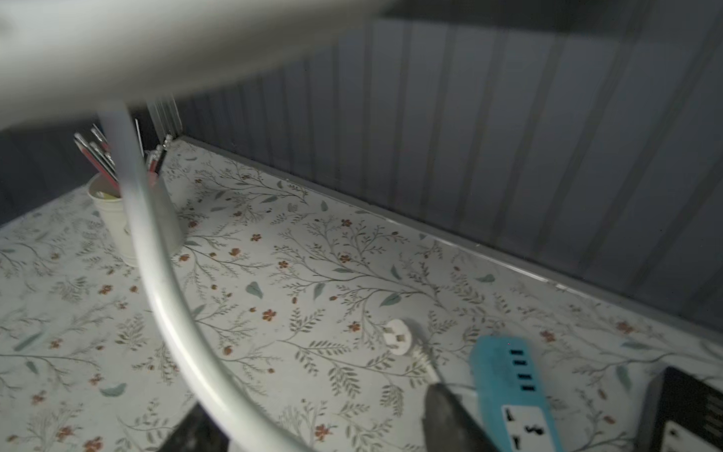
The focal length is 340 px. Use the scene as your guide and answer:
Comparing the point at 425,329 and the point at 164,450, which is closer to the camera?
the point at 164,450

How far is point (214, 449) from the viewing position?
0.068 meters

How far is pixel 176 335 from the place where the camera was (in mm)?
67

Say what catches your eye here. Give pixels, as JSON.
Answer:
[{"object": "pencil cup", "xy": [168, 221]}, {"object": "white cord", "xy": [433, 370]}]

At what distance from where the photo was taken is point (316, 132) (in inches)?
23.46

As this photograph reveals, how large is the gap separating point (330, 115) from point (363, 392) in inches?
15.69

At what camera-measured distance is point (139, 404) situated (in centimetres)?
33.2

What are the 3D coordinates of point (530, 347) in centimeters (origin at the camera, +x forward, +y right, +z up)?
(39.8, 18.5, -12.5)

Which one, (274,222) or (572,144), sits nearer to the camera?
(572,144)

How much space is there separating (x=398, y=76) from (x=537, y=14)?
17.0 centimetres

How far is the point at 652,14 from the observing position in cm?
32.2

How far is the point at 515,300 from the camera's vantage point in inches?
17.47

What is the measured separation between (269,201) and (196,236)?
0.133m

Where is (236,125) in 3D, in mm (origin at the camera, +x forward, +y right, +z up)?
(701, -275, 205)

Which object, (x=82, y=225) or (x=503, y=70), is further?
(x=82, y=225)

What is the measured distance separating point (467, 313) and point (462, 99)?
0.829ft

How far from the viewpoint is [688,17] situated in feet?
1.028

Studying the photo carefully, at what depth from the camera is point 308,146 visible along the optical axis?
2.050 ft
